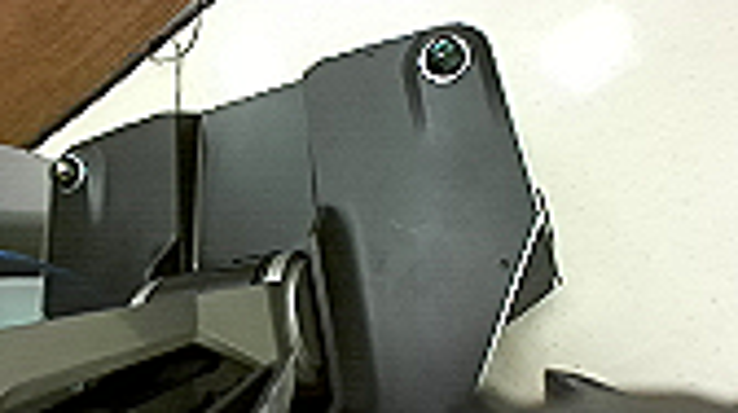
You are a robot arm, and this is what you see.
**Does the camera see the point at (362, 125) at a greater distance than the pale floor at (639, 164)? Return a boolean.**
False

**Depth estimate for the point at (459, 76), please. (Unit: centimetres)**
43.2 cm

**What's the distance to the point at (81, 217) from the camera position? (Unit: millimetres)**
544 mm

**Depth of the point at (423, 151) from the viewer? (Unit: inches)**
17.1 in

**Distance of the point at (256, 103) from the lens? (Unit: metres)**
0.536 m

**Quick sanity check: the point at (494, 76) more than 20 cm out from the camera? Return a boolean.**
True

